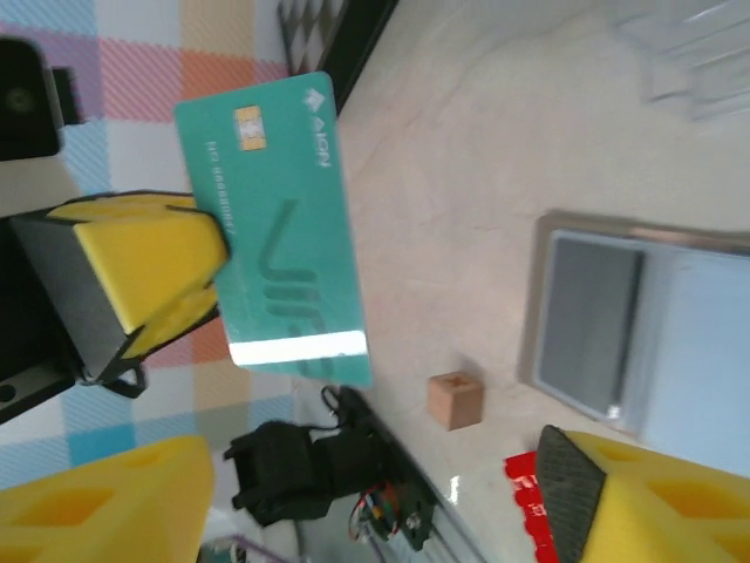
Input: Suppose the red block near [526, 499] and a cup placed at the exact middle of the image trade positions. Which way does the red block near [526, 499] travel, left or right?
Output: left
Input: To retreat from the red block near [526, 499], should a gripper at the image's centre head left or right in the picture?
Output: left
